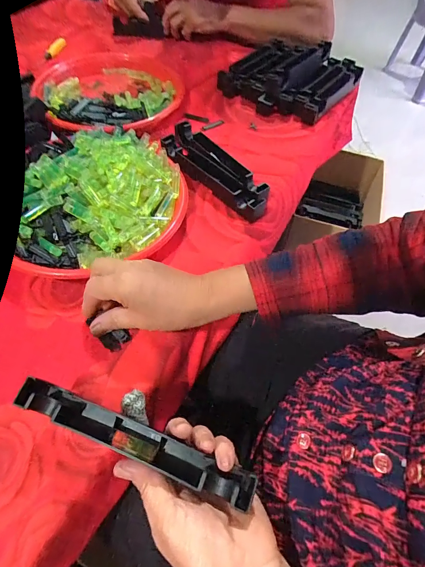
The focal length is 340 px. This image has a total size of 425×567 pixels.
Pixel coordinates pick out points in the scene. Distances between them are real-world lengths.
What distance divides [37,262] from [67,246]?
0.037 m

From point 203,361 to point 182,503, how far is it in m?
0.177

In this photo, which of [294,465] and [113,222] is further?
[113,222]

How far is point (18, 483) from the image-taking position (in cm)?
29.3

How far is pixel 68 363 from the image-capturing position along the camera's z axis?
0.349 metres

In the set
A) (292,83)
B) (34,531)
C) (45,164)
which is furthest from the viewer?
(292,83)

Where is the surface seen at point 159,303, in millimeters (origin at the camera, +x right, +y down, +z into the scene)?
(-50, 19, 325)

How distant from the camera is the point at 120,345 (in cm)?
36.3

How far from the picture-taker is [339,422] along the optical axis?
291 mm

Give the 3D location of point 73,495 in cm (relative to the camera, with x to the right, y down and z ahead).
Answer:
(-11.8, 18.0, 29.0)

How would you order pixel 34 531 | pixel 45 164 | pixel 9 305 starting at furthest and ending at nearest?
pixel 45 164 > pixel 9 305 > pixel 34 531

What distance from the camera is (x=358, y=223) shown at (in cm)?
116.0

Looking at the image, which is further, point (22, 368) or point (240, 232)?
point (240, 232)

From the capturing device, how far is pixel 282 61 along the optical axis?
641 millimetres

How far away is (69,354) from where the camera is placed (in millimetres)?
354

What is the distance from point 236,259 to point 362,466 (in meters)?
0.265

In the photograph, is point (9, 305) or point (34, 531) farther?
point (9, 305)

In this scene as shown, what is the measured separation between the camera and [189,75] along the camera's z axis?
65.0cm

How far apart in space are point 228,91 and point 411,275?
49.3 centimetres

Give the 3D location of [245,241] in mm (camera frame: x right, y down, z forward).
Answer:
(44, -55, 452)

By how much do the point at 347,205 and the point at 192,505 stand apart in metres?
1.126

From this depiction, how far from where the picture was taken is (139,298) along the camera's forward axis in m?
0.322

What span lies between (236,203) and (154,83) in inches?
13.28
